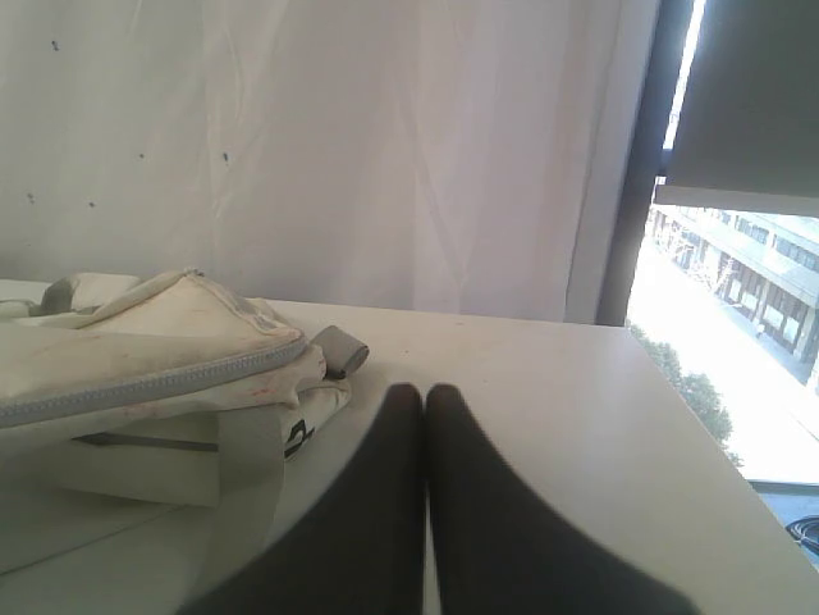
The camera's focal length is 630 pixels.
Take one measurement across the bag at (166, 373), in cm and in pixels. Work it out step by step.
Real size ≈ 17.2 cm
Opposite edges: (96, 492), (218, 286)
Apparent size = √((218 - 96)² + (492 - 286)²) = 239 px
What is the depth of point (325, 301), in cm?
81.1
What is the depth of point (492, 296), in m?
0.822
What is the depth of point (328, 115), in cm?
72.5
